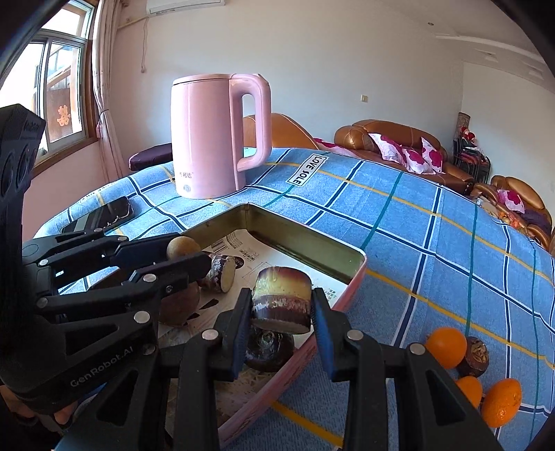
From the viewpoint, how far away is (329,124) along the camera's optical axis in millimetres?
2188

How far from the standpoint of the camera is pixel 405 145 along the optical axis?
2.215m

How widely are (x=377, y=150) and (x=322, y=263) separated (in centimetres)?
224.1

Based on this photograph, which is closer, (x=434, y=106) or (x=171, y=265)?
(x=171, y=265)

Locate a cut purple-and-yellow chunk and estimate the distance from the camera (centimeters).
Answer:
(282,300), 9.9 centimeters

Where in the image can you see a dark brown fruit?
(475,357)

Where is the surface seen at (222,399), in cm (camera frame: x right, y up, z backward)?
(-3.8, -10.8, -10.9)

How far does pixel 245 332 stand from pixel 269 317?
0.043ft

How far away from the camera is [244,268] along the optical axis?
0.215m

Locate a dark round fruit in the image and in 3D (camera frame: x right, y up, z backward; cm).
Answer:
(269, 350), at (-0.7, -7.1, -12.3)

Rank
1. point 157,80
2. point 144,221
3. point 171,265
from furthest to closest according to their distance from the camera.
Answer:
1. point 157,80
2. point 144,221
3. point 171,265

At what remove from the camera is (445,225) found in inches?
9.65

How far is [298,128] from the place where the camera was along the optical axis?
3.566 feet

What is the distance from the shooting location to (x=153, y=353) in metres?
0.060

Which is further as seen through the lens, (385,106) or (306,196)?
(385,106)

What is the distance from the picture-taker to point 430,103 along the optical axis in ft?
7.297

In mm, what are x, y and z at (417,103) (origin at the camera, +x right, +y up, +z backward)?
(2066, 2033, -2201)

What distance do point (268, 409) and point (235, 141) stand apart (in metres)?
0.355

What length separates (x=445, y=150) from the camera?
2.508 metres

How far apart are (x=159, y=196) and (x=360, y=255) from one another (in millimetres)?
358
